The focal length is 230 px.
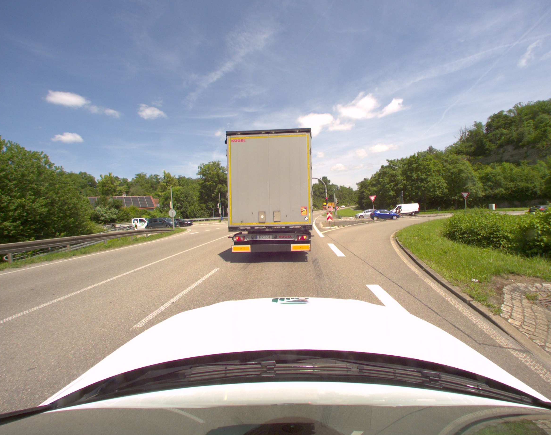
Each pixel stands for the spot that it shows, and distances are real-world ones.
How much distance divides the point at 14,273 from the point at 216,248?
5994 mm

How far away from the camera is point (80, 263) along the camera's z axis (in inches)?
320

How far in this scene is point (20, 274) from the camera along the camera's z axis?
268 inches

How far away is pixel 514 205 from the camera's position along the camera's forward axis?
5060 cm

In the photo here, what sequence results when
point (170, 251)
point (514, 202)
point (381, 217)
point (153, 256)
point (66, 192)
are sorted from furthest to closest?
point (514, 202) > point (381, 217) > point (66, 192) > point (170, 251) > point (153, 256)

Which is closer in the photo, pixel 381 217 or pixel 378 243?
pixel 378 243

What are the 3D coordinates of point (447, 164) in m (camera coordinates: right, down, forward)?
(36.21, -11.00, 45.81)

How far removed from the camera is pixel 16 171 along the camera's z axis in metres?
15.1

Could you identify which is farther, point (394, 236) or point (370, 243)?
point (394, 236)

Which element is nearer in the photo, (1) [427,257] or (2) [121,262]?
(1) [427,257]

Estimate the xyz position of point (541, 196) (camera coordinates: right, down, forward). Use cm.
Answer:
(5961, -457, 4784)

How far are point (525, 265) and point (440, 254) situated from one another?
1.71 metres

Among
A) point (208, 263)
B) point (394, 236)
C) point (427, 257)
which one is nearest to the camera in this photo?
point (427, 257)

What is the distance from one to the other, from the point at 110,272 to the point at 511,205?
75442 millimetres

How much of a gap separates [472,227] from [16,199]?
25.2 m

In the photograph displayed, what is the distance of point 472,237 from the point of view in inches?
338

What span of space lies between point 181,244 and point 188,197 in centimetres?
5614

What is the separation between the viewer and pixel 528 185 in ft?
156

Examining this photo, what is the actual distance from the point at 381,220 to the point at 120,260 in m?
25.9

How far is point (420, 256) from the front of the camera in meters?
6.36

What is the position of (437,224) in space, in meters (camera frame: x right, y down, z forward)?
(13.20, 0.52, 17.83)

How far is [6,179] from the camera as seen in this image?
15.4 meters

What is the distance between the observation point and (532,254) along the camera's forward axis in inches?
214
